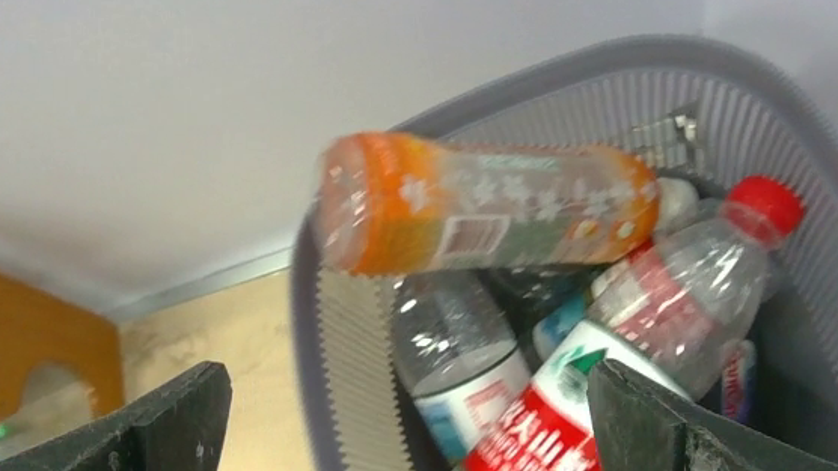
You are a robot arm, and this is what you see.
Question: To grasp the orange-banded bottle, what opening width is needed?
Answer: roughly 5.5 cm

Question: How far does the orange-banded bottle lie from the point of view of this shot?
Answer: roughly 27.7 cm

